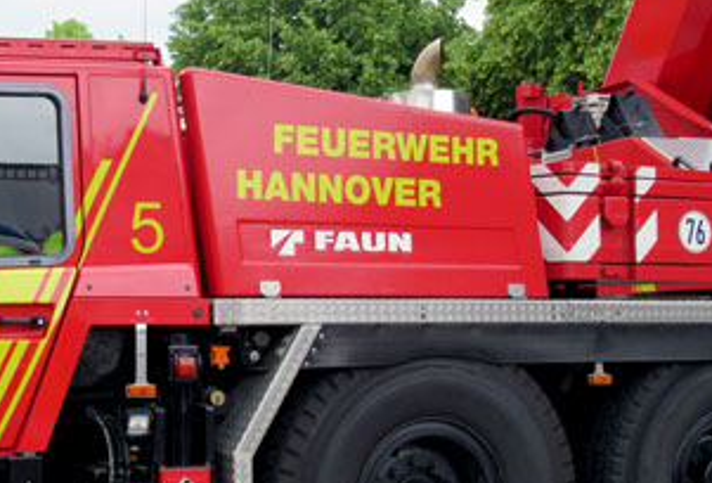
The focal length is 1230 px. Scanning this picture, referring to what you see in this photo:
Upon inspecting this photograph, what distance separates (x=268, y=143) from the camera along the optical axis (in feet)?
16.6

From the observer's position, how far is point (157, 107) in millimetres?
4933

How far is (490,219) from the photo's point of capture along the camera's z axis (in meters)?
5.54

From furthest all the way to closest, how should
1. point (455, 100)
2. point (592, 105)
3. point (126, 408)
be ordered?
point (592, 105) > point (455, 100) > point (126, 408)

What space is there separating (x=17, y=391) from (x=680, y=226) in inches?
127

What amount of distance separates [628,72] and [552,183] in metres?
2.02

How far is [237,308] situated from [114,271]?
1.66 ft

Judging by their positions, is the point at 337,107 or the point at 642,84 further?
the point at 642,84

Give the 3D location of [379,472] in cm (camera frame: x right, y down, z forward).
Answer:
(10, 95, 508)

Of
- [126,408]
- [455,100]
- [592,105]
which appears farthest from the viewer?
[592,105]

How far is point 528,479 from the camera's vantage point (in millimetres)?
5332

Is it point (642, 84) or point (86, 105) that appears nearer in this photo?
point (86, 105)

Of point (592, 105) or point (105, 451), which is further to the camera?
point (592, 105)

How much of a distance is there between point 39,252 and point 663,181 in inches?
117

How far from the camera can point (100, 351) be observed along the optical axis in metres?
4.80

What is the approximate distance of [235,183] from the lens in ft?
16.3

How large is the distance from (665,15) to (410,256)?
117 inches

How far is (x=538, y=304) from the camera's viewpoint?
544cm

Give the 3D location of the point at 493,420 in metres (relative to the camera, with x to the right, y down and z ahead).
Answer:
(0.58, 0.76, 5.27)

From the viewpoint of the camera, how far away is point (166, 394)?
4817 mm

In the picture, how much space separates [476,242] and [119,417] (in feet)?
5.77

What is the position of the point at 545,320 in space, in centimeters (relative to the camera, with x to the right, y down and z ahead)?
(83, 35, 545)

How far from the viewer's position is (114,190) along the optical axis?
15.7 feet
